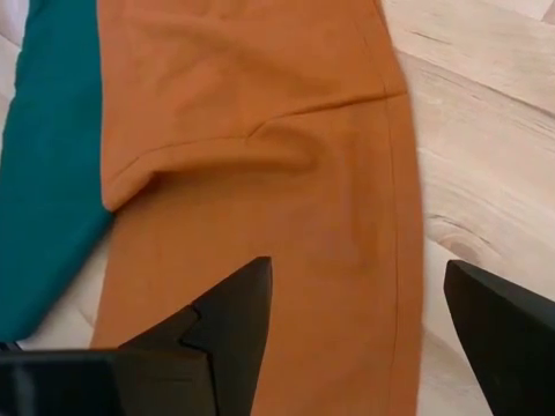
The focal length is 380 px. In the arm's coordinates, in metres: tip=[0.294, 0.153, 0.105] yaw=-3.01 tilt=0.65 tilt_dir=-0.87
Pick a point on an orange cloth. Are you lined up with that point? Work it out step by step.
Orange cloth: pixel (265, 173)
Spot straight below the gripper: (411, 275)
Error right in the image ≈ -0.090 m
Error up in the image ≈ 0.065 m
Image right, in the arm's axes = (cos(yaw), sin(yaw)) = (cos(-3.01), sin(-3.01)) = (-0.991, -0.131)
Image up, in the arm's axes = (-sin(yaw), cos(yaw)) = (0.131, -0.991)
Move = error right · image right + error up · image up = -0.090 · (-0.991, -0.131) + 0.065 · (0.131, -0.991) = (0.098, -0.053) m
Goal = tip + move = (0.294, 0.153) + (0.098, -0.053) = (0.392, 0.100) m
Distance to move = √(0.098² + (-0.053)²) = 0.111 m
Lined up (within 0.02 m)? 0.111 ≥ 0.02, so no
